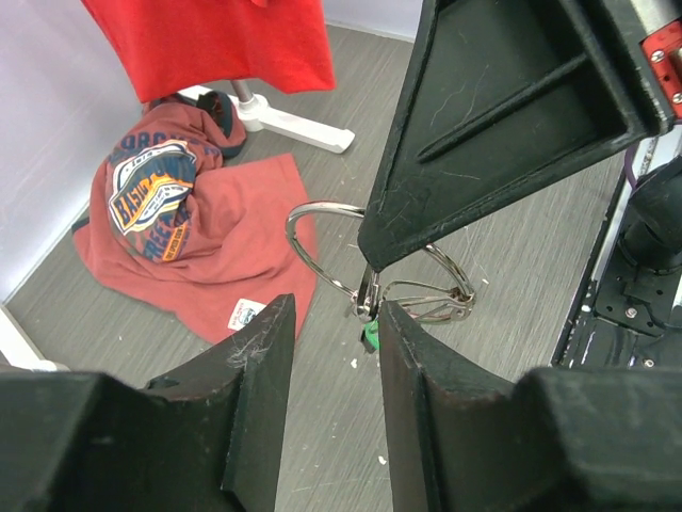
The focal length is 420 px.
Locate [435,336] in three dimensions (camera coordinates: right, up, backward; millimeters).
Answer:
(109, -91, -482)

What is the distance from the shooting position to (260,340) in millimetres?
99

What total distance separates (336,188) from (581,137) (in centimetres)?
50.0

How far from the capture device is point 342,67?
69.8 centimetres

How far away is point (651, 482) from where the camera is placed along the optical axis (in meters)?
0.030

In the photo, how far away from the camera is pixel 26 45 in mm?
543

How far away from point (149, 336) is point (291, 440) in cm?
23.7

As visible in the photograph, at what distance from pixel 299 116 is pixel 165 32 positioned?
0.738 feet

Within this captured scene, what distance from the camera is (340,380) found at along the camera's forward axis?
0.480 meters

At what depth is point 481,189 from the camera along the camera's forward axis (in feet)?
0.381

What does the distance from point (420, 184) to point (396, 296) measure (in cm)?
40.0

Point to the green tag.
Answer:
(371, 337)

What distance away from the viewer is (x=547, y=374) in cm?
3.6

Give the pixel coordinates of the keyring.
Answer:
(315,241)

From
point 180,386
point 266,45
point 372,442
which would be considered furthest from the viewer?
point 266,45

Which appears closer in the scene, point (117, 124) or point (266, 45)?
point (266, 45)

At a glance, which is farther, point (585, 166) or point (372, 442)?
point (372, 442)

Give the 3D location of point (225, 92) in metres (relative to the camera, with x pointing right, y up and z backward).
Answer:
(-0.195, 0.278, -0.700)

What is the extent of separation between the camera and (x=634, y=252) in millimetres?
453
